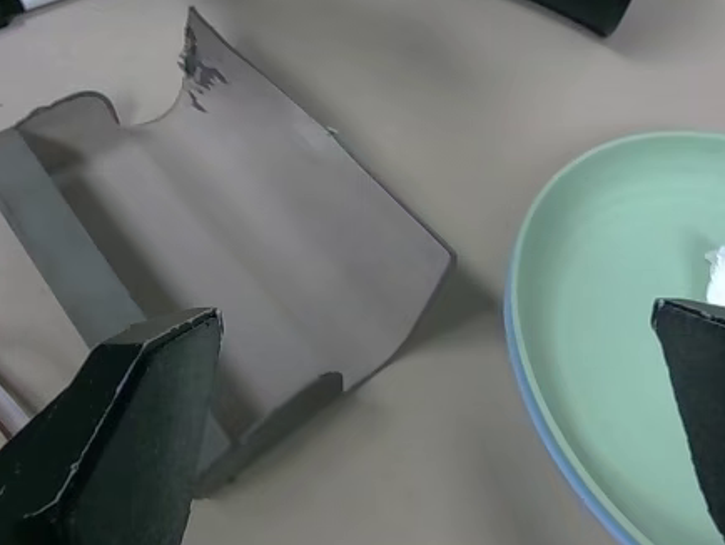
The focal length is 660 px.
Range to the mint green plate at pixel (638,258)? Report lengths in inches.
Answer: Its depth is about 9.4 inches.
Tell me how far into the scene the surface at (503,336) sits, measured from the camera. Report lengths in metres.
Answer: Approximately 0.227 metres.
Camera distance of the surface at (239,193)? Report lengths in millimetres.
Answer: About 252 millimetres.
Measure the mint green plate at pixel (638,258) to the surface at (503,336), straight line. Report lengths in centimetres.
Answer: I'd say 6.0 centimetres.
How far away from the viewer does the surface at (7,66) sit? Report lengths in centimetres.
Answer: 27.9 centimetres or so.
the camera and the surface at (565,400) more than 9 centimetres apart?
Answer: Yes.
